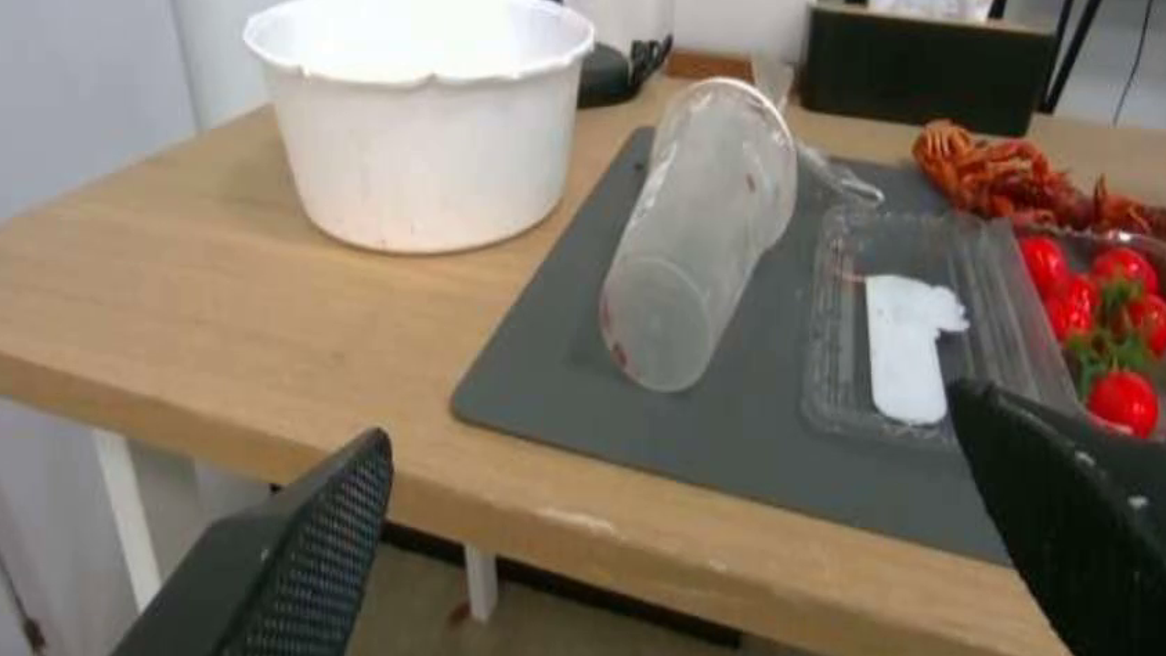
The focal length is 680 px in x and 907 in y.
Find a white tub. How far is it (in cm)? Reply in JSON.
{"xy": [423, 100], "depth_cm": 36.8}
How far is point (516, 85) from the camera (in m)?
0.39
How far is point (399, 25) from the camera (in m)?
0.53
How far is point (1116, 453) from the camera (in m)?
0.09
